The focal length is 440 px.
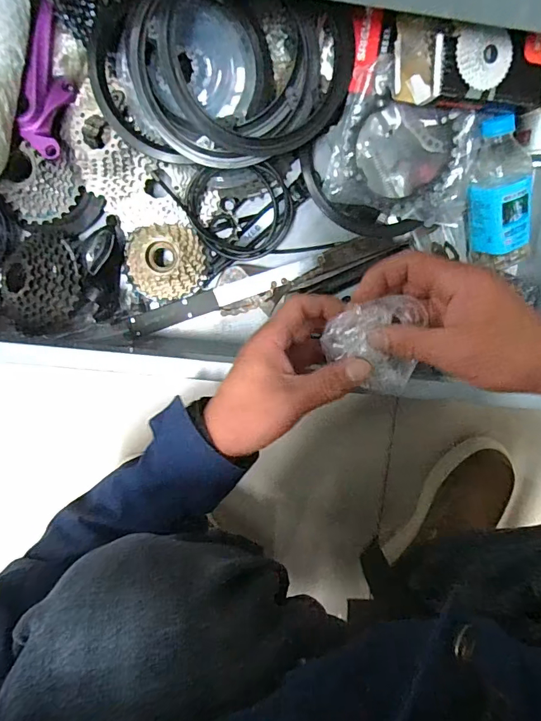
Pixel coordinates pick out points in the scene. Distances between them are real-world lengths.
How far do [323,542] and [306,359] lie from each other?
1.185 feet

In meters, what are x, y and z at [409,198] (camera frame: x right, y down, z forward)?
(0.160, -0.186, 0.508)

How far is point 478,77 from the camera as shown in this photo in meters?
0.431

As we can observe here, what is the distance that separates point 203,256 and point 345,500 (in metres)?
0.399

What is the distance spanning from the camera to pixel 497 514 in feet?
1.940

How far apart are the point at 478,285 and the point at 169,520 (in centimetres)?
27.8

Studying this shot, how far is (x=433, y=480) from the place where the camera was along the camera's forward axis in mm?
649

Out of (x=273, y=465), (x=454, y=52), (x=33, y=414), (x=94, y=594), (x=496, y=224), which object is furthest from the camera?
(x=33, y=414)

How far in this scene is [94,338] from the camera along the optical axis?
1.677ft

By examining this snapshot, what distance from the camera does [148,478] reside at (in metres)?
0.335

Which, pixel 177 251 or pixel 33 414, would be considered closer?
pixel 177 251

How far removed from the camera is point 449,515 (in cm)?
59.7

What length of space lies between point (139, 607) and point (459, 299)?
26.6 cm

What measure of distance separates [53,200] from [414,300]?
424mm

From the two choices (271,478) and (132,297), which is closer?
(132,297)

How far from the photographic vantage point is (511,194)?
19.09 inches

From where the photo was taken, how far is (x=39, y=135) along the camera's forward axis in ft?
1.562

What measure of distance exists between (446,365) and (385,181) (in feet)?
0.953

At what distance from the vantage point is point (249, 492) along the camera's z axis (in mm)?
610

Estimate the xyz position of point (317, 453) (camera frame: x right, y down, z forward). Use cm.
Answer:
(6.7, 13.3, 63.9)

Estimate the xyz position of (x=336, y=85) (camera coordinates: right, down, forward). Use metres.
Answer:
(0.066, -0.273, 0.440)

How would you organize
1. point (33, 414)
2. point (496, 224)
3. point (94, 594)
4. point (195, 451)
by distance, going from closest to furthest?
point (94, 594) < point (195, 451) < point (496, 224) < point (33, 414)

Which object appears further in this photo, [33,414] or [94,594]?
[33,414]
